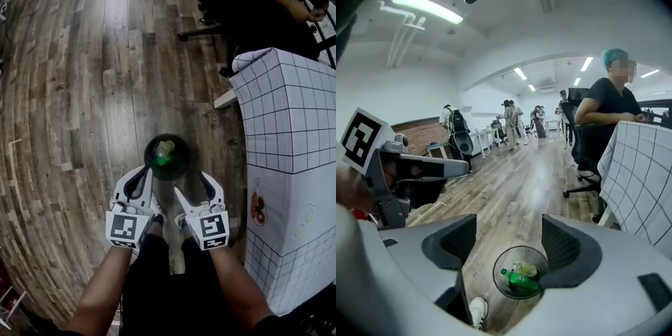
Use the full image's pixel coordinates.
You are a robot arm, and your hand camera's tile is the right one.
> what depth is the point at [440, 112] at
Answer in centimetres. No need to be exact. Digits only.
211
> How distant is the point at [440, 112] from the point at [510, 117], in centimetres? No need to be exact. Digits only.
196
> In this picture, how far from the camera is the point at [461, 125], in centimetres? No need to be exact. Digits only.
176
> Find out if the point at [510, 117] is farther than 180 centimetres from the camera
yep
